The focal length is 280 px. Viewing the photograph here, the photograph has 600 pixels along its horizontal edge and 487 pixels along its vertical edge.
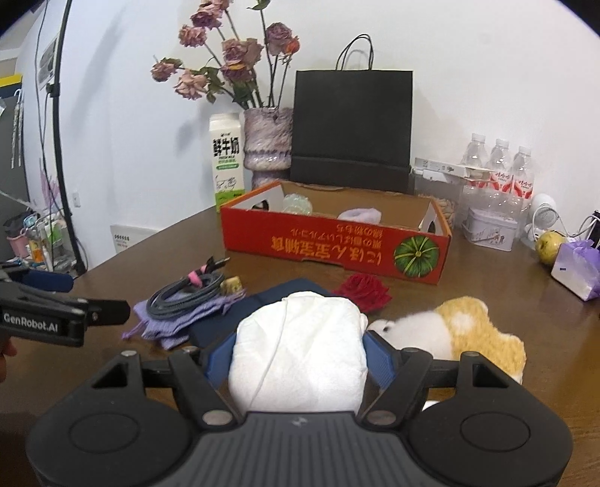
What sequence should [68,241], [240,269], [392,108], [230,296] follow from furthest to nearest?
[68,241], [392,108], [240,269], [230,296]

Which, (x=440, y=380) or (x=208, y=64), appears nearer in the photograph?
(x=440, y=380)

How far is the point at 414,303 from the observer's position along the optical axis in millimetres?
306

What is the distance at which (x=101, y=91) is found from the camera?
785mm

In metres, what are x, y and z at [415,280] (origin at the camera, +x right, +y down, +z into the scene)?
(0.151, 0.014, 0.348)

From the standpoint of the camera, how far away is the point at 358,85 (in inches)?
17.99

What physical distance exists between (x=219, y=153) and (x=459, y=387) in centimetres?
62.5

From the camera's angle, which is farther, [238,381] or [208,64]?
[208,64]

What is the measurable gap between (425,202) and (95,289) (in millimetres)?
593

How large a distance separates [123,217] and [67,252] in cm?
79.9

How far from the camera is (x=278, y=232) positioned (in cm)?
38.2

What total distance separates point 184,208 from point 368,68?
0.725 m

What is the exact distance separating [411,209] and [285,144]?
30.4cm

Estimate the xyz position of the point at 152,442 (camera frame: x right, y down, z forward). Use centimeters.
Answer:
(-3.0, 3.5, 4.3)

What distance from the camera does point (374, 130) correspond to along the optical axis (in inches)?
19.06

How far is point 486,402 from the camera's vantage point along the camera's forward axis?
0.053 m

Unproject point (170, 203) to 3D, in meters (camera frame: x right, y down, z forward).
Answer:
(-0.470, -0.240, 0.904)

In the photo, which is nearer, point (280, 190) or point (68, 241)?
point (280, 190)

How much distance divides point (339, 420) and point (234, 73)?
23.29 inches

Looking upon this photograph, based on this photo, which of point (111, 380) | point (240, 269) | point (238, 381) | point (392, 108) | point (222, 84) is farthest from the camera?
point (222, 84)

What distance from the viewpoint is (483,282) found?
1.139 feet

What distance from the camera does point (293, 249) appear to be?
388mm

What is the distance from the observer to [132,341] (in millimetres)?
238
